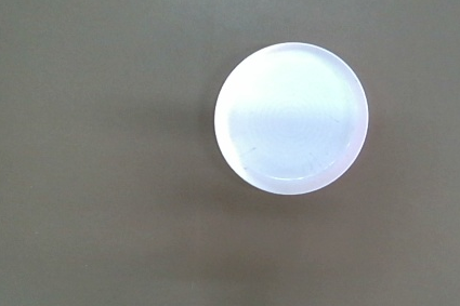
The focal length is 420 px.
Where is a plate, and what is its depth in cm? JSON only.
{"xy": [291, 120], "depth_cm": 51.2}
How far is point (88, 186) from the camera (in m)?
0.536
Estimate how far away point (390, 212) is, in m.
0.557
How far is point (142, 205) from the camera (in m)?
0.546
